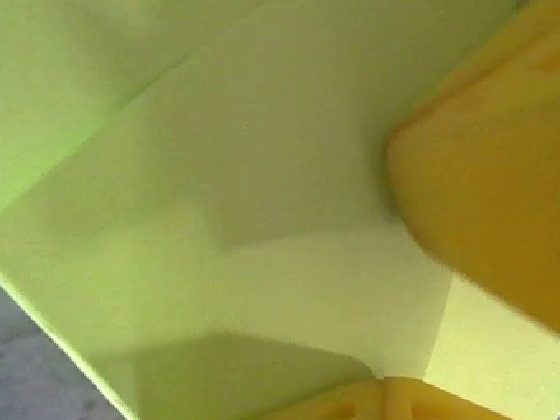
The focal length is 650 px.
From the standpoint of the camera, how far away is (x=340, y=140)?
0.08 meters

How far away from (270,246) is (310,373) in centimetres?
1.9

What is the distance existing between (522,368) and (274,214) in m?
0.06

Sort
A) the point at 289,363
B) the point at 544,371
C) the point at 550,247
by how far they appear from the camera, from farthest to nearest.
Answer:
the point at 544,371
the point at 289,363
the point at 550,247

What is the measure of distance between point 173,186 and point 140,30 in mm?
16

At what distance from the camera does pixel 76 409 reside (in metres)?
0.07

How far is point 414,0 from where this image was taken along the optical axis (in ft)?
0.27

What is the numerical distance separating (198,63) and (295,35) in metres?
0.01

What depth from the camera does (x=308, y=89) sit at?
0.249 feet

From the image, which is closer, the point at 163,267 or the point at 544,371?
the point at 163,267

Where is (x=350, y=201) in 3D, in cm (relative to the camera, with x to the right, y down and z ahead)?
(0.9, -0.1, 8.2)

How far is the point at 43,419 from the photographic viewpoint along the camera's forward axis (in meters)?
0.07

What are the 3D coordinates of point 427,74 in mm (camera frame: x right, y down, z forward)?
(20, -18, 84)

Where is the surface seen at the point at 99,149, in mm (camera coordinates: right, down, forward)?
(-18, -6, 67)

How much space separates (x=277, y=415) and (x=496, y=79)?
0.05 metres

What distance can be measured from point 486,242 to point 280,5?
0.116 ft

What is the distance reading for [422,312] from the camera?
92 millimetres

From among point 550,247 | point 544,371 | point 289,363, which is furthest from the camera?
point 544,371

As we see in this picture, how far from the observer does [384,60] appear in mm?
80

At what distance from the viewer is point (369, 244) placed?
8.4 centimetres

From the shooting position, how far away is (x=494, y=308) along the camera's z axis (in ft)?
0.33

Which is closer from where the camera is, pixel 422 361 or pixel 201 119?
pixel 201 119
